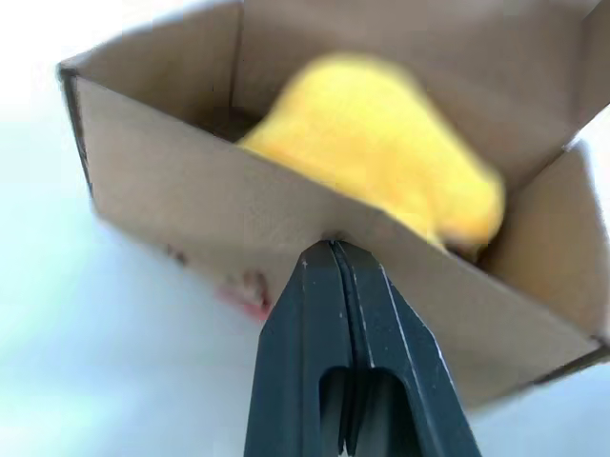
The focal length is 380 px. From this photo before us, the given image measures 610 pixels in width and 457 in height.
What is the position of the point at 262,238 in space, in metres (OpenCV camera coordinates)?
(-0.012, 0.002, 0.110)

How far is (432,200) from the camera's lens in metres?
0.14

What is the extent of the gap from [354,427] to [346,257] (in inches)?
1.29

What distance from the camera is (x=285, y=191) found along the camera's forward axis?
0.09m

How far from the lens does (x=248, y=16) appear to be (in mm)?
188

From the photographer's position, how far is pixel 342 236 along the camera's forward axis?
9.5 cm

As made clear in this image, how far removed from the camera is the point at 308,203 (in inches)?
3.64

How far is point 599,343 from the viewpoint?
0.304ft

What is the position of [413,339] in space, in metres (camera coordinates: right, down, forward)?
(0.018, 0.018, 0.063)

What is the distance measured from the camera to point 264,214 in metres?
0.10

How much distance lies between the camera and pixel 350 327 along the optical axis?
0.212ft

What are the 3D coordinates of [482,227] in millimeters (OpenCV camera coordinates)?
(73, -1, 153)

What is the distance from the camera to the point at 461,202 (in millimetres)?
150
